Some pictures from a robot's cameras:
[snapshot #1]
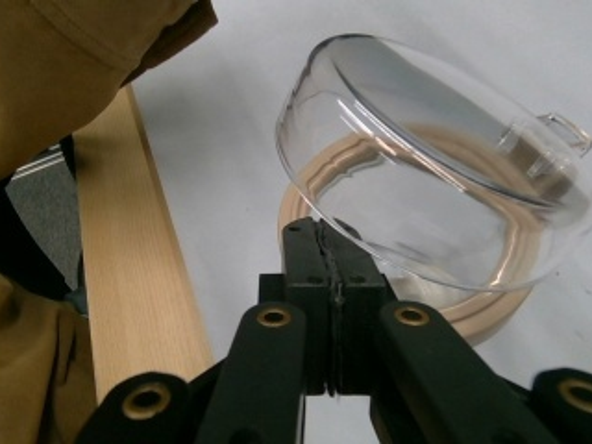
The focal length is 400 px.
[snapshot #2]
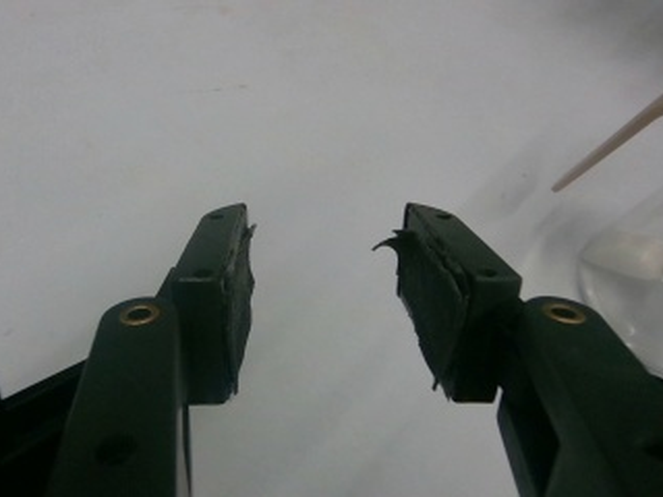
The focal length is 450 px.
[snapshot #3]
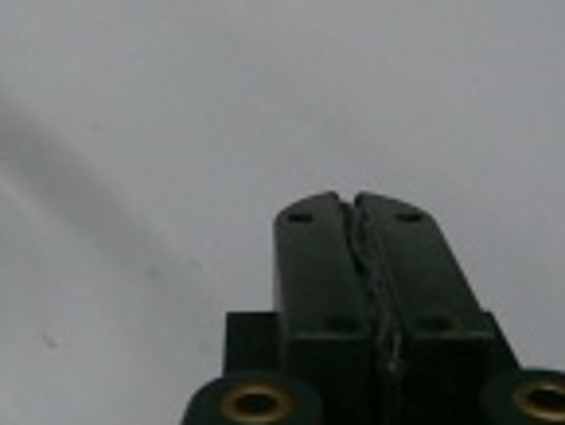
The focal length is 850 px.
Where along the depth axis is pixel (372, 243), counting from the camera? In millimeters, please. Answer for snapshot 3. 98
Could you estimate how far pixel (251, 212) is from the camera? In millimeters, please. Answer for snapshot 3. 203
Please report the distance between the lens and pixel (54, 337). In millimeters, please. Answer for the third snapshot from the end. 224
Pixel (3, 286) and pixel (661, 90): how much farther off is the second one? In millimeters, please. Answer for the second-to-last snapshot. 176
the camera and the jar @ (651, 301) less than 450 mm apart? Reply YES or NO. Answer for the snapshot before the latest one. YES
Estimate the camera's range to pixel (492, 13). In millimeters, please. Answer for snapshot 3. 236
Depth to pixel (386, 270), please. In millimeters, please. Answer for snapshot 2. 208
